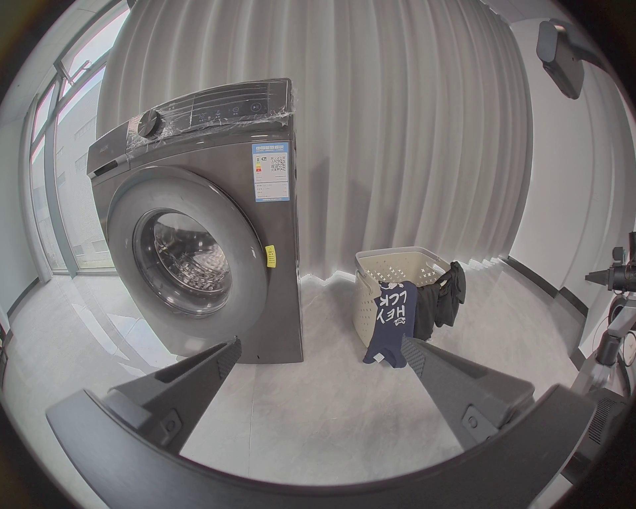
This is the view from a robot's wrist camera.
Looking at this photo, is the spot at (194,290) farther from the camera than the spot at (306,193)? No
Quick sanity check: the spot at (179,288) more than 94 centimeters out from the camera? No
Judging from the image, how far is the spot at (366,126) from the spot at (281,349)? 105.7 centimeters
Is the spot at (214,183) less than 50 centimeters away from where the picture was taken? Yes
Camera distance of the spot at (359,101)? 68.5 centimeters
closer one? the spot at (281,349) / the spot at (366,126) The spot at (281,349)
What is the distance between the spot at (359,101) and the spot at (179,288), measured point to point? 112.8 centimeters
